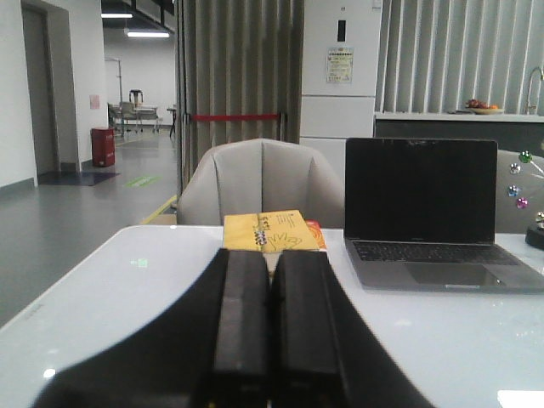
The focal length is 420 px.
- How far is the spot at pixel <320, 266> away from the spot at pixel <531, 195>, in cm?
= 92.9
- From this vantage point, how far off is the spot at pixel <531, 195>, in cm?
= 87.3
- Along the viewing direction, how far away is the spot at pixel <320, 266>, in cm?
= 10.8
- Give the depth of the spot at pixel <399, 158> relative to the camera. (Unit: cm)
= 83.0
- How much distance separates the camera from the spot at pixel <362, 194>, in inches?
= 32.9
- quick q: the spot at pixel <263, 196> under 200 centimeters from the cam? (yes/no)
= yes
